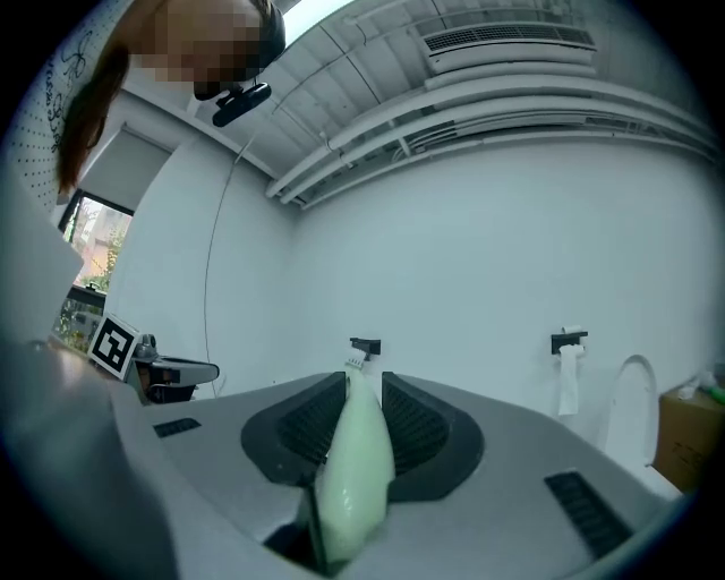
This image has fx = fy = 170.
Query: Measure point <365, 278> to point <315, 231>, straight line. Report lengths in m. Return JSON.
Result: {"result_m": 0.86}
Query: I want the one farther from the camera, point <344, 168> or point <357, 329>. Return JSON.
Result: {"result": "point <344, 168>"}
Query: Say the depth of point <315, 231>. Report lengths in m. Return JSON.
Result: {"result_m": 1.68}
